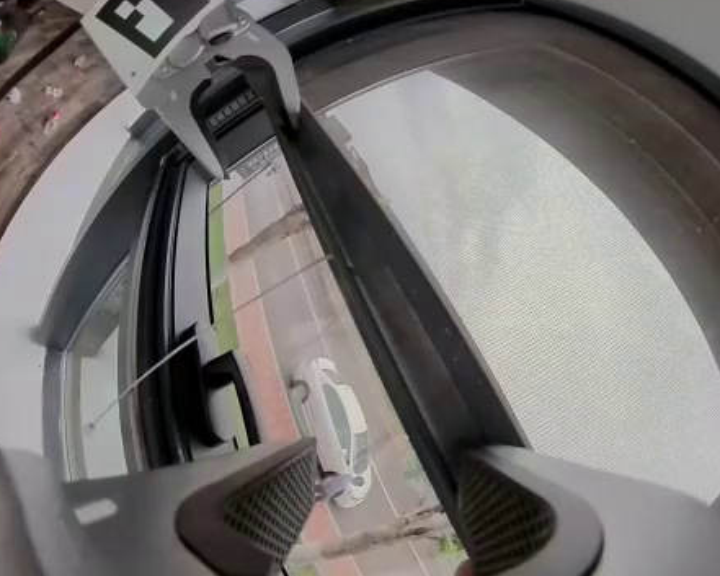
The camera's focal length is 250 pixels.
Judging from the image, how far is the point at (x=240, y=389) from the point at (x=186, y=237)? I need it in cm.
Around 22.7 centimetres.
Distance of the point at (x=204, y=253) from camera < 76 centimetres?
Yes.
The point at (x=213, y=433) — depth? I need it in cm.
The camera is 16.7 centimetres from the point at (x=213, y=433).
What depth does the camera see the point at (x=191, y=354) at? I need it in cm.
It's about 20.0 centimetres away.
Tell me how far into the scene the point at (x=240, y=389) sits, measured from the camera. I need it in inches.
Roughly 7.0 inches from the viewpoint.
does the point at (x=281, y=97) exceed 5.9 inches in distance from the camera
Yes.
